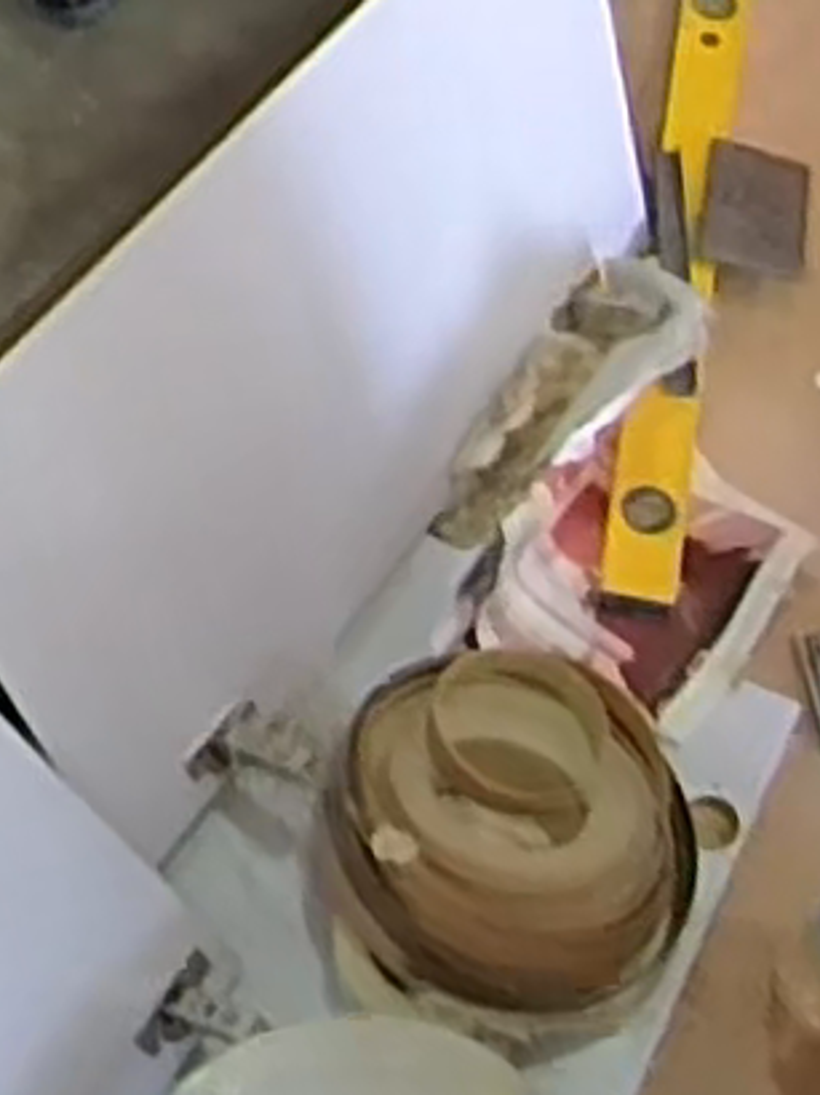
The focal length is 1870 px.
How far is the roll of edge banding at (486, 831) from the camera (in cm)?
107.5
